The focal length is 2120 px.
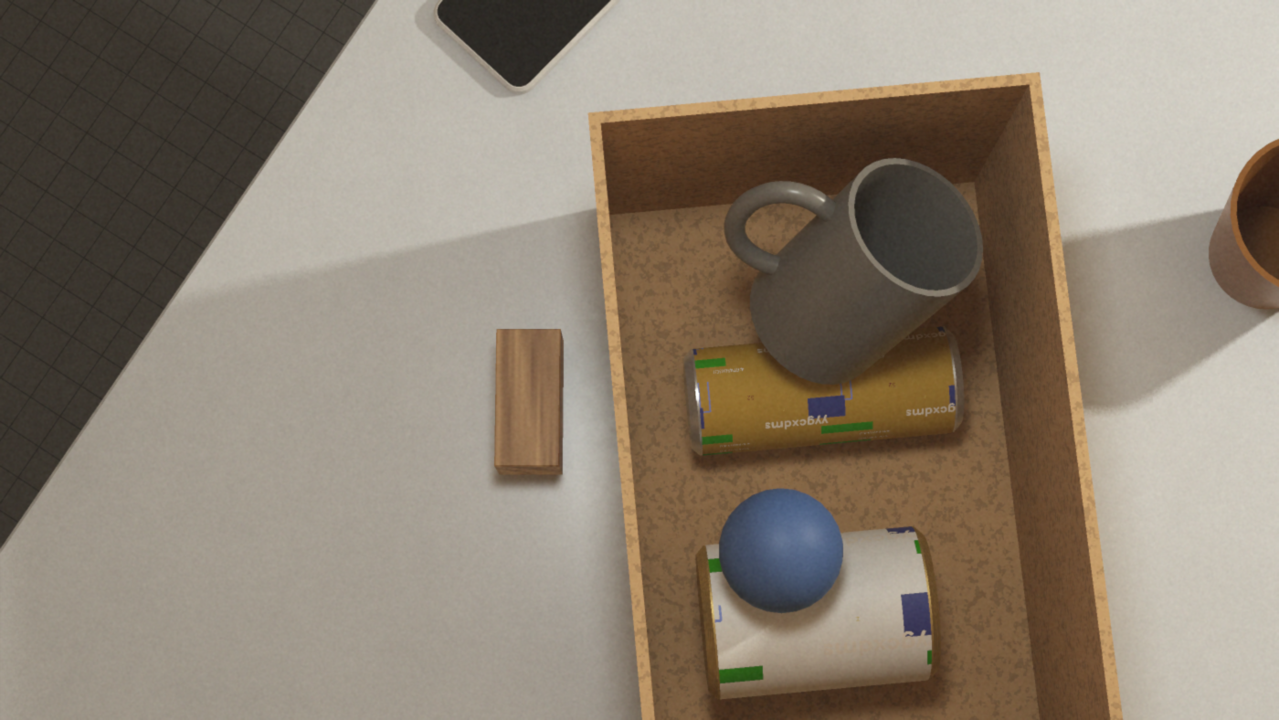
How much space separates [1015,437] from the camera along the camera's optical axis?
41.27 inches

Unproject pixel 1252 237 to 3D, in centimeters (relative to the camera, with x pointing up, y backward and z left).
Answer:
(6.3, -109.3, -31.5)

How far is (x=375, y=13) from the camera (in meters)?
1.122

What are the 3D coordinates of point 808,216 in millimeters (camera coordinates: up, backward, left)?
(74, -1098, -88)

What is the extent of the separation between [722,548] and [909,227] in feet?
0.581

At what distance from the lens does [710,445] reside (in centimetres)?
103.9

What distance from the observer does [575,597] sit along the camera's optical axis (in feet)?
3.503

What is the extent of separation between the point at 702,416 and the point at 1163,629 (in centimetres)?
25.7

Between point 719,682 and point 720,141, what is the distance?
0.829ft

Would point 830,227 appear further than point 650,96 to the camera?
No

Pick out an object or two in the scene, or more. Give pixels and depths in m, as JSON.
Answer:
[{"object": "ball", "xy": [780, 550], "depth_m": 0.943}, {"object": "mug", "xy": [835, 277], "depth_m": 0.952}]

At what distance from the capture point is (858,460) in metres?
1.075

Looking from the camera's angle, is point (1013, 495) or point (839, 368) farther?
point (1013, 495)

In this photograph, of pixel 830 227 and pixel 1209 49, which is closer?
pixel 830 227

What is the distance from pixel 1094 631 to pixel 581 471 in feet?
0.949

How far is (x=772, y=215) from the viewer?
1098 mm

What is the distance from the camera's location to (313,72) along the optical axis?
1826mm

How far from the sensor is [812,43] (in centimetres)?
111.7
